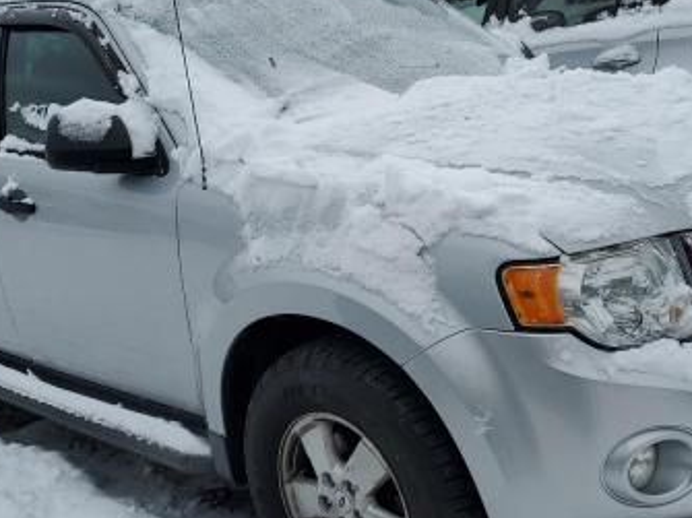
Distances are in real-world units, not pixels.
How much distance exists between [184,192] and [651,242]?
1.31 meters

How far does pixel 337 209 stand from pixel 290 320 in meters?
0.35

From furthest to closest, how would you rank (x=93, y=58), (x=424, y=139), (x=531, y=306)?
(x=93, y=58), (x=424, y=139), (x=531, y=306)

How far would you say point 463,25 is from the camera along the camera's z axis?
422 centimetres

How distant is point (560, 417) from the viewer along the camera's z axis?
2.14m

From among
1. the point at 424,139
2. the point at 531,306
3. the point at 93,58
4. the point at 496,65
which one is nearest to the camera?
the point at 531,306

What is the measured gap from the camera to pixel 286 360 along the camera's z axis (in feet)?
8.70

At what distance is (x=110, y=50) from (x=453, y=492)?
5.96ft

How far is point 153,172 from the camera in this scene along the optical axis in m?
2.98

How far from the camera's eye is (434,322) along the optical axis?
89.8 inches

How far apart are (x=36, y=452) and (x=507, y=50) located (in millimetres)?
2431

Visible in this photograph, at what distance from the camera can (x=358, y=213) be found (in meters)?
2.48

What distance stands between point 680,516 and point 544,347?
19.7 inches

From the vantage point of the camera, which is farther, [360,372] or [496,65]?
[496,65]

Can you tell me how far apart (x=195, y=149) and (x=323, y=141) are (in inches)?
14.7

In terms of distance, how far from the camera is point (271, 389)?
105 inches

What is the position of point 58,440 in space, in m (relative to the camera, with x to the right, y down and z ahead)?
(-1.20, 0.76, 4.28)

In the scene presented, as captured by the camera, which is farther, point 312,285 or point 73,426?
point 73,426

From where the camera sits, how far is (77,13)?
11.3 ft

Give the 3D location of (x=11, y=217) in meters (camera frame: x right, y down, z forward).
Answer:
(-1.15, -0.14, 3.55)

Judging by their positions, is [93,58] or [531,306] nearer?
[531,306]

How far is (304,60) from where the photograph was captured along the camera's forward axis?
3.43 meters

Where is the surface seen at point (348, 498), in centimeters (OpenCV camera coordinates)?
(1, 62, 262)
